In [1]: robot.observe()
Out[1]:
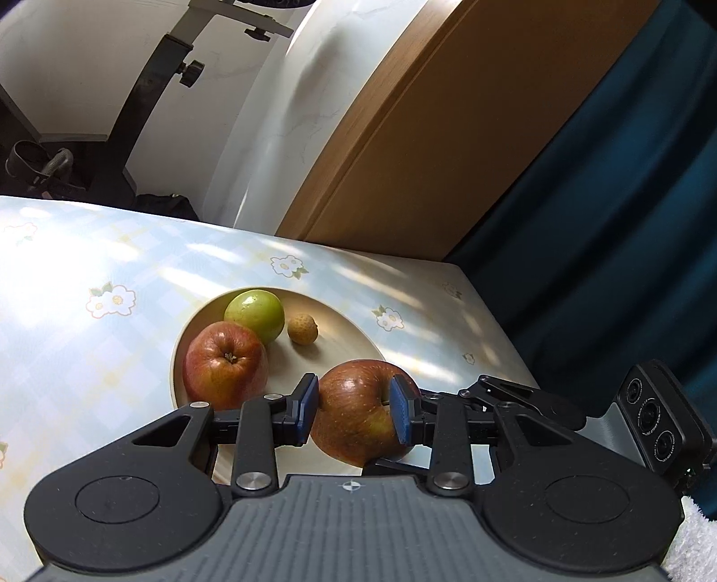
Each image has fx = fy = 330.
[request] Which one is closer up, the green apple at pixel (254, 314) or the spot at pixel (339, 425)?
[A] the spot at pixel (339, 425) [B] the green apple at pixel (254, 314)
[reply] A
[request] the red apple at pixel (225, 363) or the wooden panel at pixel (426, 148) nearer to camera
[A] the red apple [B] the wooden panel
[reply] A
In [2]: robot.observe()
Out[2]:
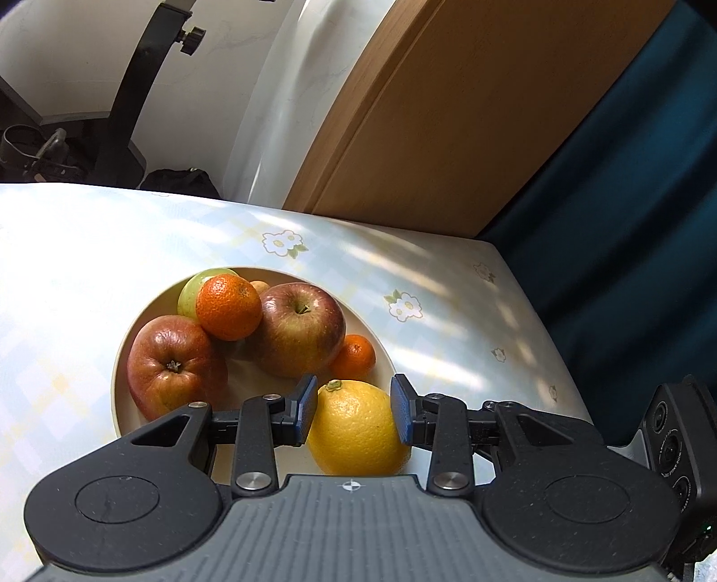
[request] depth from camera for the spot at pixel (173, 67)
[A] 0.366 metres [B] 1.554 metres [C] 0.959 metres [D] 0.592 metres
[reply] D
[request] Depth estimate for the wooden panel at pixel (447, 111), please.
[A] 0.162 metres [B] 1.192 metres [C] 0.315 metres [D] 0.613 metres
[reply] C
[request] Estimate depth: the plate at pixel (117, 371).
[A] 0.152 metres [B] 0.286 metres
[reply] A
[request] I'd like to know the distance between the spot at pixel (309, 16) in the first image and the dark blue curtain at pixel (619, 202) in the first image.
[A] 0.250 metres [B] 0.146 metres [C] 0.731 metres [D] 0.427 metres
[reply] C
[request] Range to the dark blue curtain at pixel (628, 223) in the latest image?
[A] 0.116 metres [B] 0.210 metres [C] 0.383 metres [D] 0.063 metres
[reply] C
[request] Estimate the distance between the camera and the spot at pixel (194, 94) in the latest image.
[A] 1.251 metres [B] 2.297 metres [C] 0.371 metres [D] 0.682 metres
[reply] D
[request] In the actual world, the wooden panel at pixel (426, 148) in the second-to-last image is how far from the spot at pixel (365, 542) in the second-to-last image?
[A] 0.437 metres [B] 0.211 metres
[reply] A
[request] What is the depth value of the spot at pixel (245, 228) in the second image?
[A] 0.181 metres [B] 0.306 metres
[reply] B
